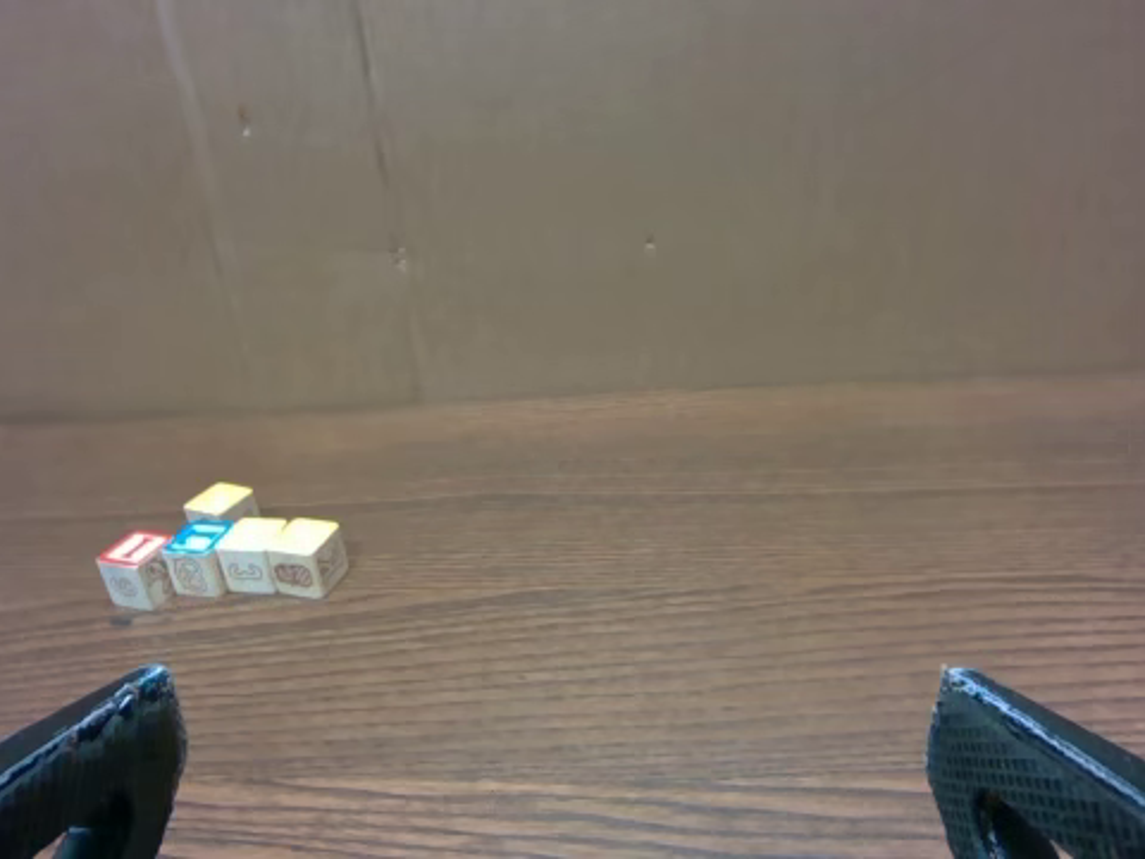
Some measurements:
Q: 8 centimeters wide hole, the whitish block at (132, 564) pass or not
Return a boolean.
A: True
Q: Compute the depth of the whitish block at (132, 564) in camera coordinates. [centimeters] Digits only.
A: 41.3
